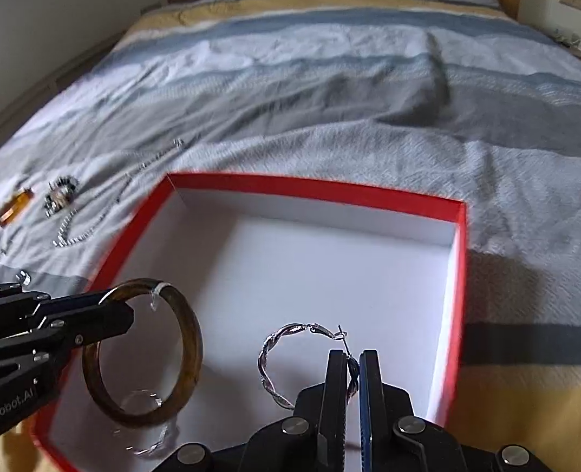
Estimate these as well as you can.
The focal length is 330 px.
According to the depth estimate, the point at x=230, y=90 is 44.6 cm from the camera.
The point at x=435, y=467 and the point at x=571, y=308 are 15.3 cm apart.
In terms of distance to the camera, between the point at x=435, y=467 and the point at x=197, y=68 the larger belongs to the point at x=197, y=68.
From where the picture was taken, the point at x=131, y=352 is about 18.6 cm away.
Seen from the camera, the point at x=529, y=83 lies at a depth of 35.6 cm.
